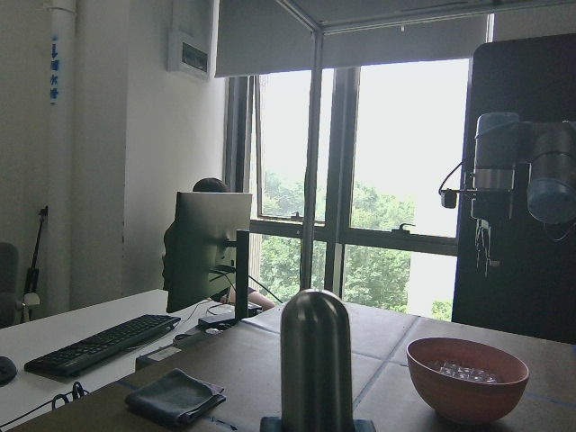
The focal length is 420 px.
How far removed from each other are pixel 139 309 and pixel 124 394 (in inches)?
32.75

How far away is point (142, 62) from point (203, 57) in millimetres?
484

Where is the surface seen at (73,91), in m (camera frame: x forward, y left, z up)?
(2.352, 1.211, 0.716)

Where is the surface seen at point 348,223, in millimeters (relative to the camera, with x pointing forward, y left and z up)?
(2860, -412, -35)

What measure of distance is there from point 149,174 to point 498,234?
206.1 centimetres

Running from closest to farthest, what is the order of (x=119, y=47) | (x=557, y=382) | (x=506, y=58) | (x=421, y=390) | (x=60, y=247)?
1. (x=421, y=390)
2. (x=557, y=382)
3. (x=506, y=58)
4. (x=119, y=47)
5. (x=60, y=247)

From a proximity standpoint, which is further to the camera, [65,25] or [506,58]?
[65,25]

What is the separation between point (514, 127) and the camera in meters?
0.80

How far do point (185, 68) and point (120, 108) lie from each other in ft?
1.70

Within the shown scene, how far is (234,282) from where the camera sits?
143.3 centimetres

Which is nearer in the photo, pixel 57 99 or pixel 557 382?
pixel 557 382

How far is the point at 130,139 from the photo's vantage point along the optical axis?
230.8cm

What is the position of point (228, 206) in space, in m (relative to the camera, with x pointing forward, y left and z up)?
(1.342, 0.193, 0.038)

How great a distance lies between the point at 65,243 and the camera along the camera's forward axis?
2.44 m

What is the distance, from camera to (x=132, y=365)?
1061mm

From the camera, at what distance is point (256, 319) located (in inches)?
46.26

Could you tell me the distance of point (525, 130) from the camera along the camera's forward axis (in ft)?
2.59

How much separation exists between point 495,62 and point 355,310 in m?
1.47

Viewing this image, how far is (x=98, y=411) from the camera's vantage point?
669mm

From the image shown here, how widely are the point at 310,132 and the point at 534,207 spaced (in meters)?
0.84

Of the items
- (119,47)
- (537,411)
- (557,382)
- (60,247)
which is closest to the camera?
(537,411)

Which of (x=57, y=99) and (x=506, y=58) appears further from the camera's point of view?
(x=57, y=99)

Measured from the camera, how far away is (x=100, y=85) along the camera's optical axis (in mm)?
2302
